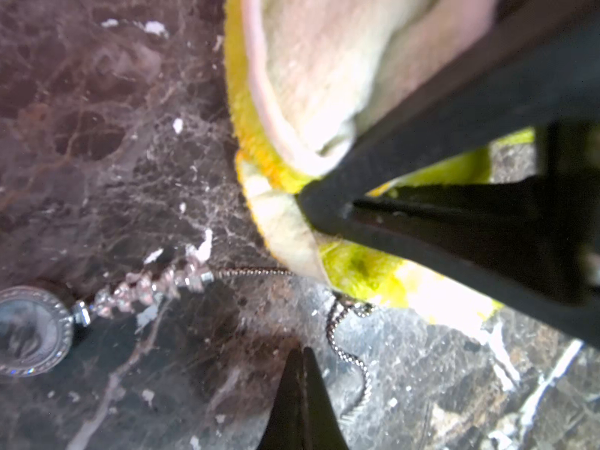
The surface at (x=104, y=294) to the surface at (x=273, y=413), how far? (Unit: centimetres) 6.7 centimetres
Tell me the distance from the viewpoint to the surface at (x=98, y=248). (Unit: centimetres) 8.4 centimetres
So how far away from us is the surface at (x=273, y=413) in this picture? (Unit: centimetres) 6.6 centimetres
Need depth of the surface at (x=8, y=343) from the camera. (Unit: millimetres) 83 millimetres
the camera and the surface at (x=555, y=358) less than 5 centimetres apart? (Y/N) N
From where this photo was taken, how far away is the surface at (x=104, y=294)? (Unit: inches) 3.4 inches
